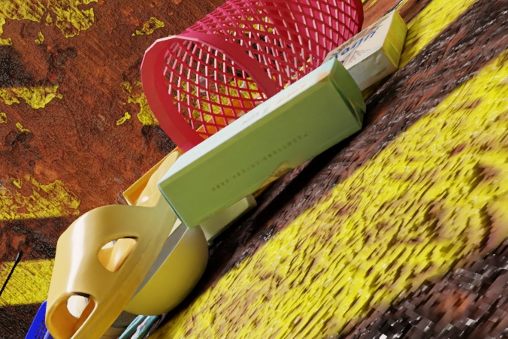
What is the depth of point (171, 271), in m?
0.61
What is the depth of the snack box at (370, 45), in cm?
64.8
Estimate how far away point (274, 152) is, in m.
0.55
